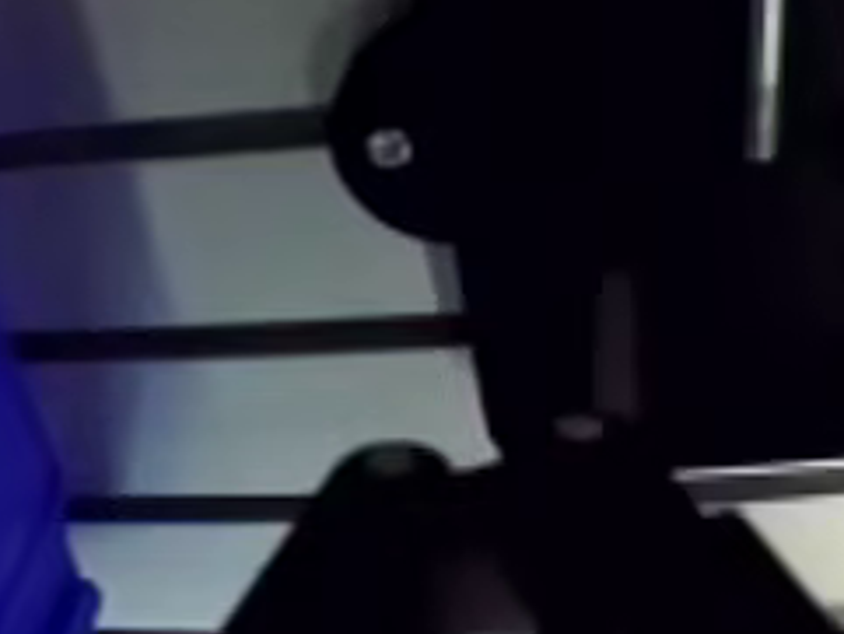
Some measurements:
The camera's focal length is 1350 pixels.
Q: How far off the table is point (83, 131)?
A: It's 0.0 in up.
